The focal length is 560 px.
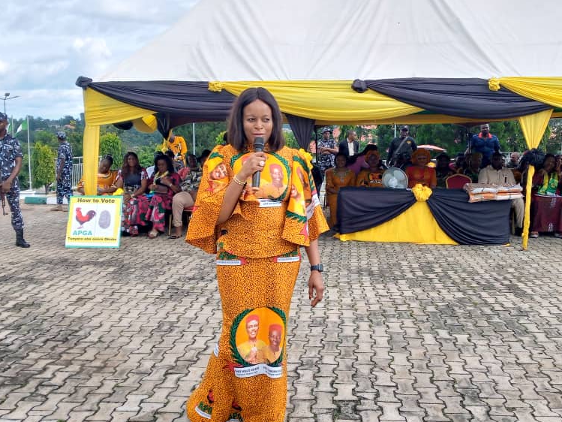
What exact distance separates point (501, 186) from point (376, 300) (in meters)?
4.10

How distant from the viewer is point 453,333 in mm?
4403

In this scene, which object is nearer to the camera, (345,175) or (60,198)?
(345,175)

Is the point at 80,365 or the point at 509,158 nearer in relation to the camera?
the point at 80,365

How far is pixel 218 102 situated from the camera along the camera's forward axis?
7.98 meters

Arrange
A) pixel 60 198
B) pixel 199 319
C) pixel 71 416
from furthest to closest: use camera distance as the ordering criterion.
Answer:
pixel 60 198 → pixel 199 319 → pixel 71 416

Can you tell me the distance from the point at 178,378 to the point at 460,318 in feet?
8.30

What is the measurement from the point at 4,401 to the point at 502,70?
720 cm

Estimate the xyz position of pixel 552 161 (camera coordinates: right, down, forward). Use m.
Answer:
(4.48, -0.82, 9.08)

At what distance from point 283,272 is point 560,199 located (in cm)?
779

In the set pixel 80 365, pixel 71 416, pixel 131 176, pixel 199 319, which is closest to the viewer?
pixel 71 416

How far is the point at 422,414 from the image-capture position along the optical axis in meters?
3.07

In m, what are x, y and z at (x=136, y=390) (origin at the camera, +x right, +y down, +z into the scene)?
(-0.87, 1.08, 3.37)

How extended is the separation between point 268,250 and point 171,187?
22.4ft

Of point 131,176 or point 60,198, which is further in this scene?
point 60,198

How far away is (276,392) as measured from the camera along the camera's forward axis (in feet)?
8.93

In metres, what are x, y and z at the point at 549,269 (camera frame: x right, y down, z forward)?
(3.28, 0.72, 6.73)

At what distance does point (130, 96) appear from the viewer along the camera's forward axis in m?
8.07

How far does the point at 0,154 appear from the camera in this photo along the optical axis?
24.7 feet

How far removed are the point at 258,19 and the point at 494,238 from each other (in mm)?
4974

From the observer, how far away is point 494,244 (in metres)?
8.32

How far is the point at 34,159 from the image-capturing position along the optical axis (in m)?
43.5

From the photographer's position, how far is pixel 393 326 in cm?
459
